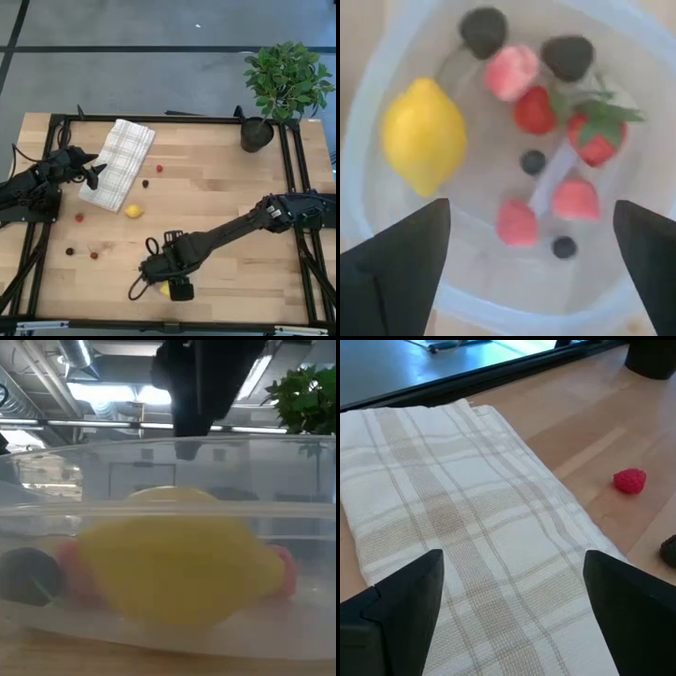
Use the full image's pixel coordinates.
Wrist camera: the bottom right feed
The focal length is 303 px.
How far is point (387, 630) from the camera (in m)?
0.064
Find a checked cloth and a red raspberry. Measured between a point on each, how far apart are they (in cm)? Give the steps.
Checked cloth: pixel (450, 517), depth ~ 22.5 cm
Red raspberry: pixel (630, 480), depth ~ 27.9 cm
Offset in the image plane ~ 16.5 cm
Depth offset = 27.9 - 22.5 = 5.4 cm
Total distance = sqrt(offset in the image plane**2 + depth offset**2) = sqrt(16.5**2 + 5.4**2) = 17.4 cm
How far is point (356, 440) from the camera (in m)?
0.247
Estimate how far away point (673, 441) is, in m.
0.371
